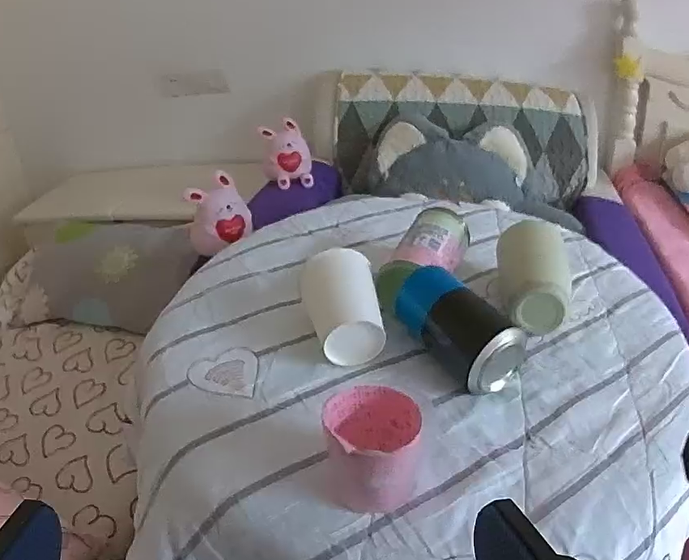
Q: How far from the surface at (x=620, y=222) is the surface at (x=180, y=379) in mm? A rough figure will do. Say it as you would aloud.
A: one thousand eight millimetres
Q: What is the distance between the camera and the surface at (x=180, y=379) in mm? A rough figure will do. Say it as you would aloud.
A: four hundred fourteen millimetres
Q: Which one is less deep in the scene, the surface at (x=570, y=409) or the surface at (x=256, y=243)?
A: the surface at (x=570, y=409)
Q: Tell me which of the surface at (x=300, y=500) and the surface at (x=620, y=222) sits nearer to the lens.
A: the surface at (x=300, y=500)
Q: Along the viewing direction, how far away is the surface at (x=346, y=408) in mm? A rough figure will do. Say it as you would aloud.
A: three hundred fourteen millimetres
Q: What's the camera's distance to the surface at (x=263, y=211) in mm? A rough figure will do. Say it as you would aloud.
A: one thousand sixty-four millimetres
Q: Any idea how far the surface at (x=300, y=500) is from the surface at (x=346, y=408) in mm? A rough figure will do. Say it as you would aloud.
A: seventy-two millimetres
